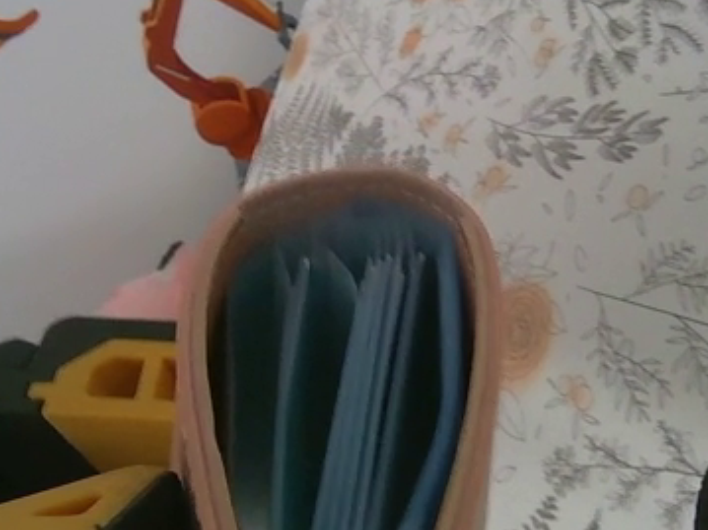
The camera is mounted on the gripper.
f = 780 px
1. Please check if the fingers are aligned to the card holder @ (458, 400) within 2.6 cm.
yes
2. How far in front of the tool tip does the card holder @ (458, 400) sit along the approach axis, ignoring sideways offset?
approx. 0.006 m
